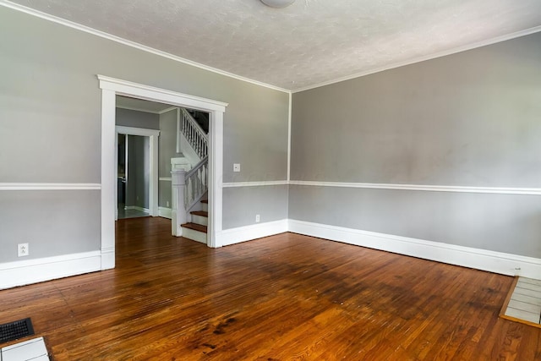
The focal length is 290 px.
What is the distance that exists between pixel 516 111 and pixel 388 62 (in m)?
1.57

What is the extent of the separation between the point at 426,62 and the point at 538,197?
201 centimetres

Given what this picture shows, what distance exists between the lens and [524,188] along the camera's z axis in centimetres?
307

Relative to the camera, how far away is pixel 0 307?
7.55 ft

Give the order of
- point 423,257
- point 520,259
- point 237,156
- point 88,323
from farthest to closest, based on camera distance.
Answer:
point 237,156 → point 423,257 → point 520,259 → point 88,323

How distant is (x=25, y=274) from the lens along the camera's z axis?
2.74m

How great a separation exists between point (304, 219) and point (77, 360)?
12.8 ft

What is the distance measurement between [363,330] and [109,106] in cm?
331

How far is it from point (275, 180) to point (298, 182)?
0.43 metres

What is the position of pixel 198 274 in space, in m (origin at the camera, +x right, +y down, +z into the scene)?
(-0.79, 1.03, 3.13)

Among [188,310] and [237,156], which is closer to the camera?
[188,310]

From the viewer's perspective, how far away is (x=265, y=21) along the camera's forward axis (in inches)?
109

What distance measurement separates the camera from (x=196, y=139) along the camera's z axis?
617 centimetres

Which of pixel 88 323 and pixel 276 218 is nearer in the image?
pixel 88 323

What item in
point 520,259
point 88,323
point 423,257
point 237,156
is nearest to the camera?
point 88,323

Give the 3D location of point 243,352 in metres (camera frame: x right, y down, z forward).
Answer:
(-0.17, 1.07, 1.78)

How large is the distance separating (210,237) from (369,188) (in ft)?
8.19

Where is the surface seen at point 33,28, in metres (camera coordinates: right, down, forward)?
(-2.26, -1.45, 2.72)

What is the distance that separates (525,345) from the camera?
1910mm

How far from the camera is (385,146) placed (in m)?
4.11

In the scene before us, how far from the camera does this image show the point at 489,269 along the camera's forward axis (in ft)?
10.8

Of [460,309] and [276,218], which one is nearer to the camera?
[460,309]

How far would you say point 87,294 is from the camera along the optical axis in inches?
101
